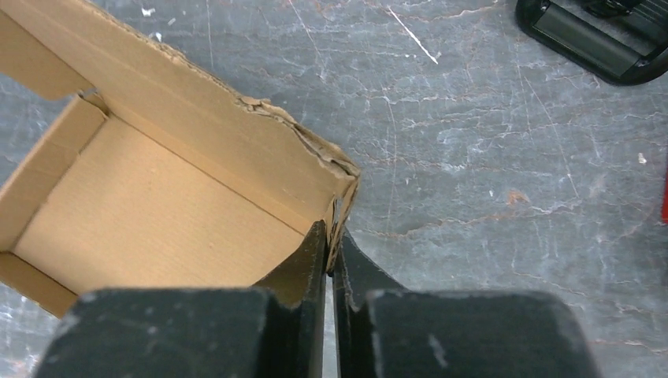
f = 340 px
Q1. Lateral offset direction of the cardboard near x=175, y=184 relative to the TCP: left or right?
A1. Left, I think.

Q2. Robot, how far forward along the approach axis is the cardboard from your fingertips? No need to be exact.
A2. 9 centimeters ahead.

